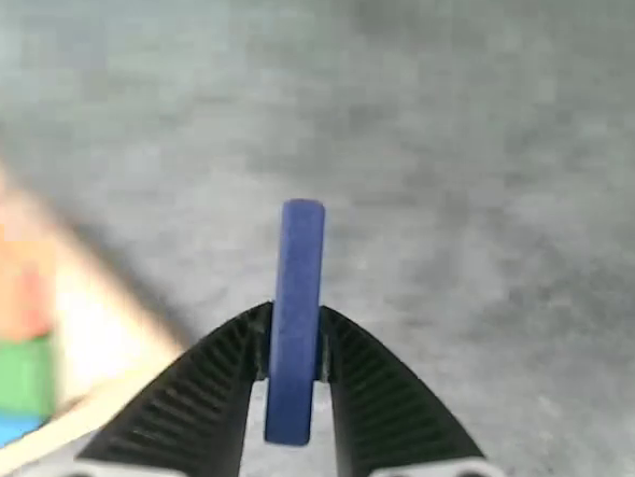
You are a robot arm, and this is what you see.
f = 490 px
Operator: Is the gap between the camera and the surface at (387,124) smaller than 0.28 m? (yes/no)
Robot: Yes.
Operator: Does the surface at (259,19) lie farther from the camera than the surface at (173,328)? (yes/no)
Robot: No.
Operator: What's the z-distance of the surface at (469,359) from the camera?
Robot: 0.158 m.
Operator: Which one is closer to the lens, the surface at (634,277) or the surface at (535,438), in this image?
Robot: The surface at (634,277).
